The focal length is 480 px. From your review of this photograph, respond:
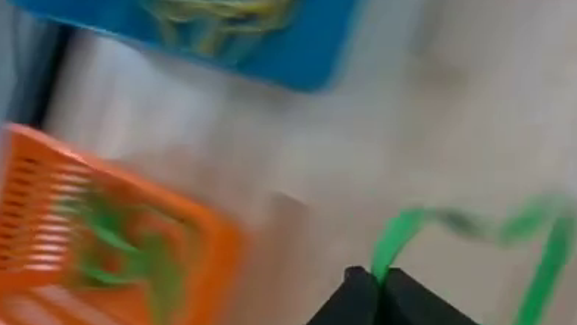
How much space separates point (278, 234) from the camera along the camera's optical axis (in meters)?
0.27

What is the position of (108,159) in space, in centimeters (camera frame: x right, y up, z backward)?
(-11.9, 0.1, -33.2)

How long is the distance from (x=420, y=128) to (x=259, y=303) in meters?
0.13

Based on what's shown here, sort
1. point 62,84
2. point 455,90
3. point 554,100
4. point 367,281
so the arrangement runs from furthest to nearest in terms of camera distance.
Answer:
point 62,84
point 455,90
point 554,100
point 367,281

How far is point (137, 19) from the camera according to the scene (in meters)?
0.33

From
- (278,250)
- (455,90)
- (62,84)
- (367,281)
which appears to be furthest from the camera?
(62,84)

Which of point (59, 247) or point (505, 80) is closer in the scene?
point (505, 80)

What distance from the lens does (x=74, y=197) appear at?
0.32m

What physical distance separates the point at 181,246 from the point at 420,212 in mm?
147

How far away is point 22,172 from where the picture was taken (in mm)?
299

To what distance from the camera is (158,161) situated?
31.5cm

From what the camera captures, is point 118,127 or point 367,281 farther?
point 118,127

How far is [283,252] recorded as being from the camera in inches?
10.70

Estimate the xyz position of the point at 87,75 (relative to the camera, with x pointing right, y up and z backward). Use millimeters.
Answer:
(-137, 59, -347)

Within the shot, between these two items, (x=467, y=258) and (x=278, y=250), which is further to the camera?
(x=278, y=250)

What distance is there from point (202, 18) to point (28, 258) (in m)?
0.19

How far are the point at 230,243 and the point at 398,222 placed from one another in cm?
9.4

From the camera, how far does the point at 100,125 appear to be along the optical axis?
0.34 meters

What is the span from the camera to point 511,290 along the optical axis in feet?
0.72

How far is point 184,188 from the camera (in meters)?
0.30

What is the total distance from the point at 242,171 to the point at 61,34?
0.572 ft

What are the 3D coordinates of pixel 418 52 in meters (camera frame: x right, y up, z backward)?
(0.069, 0.058, -0.253)

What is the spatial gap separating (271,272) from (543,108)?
0.17 m
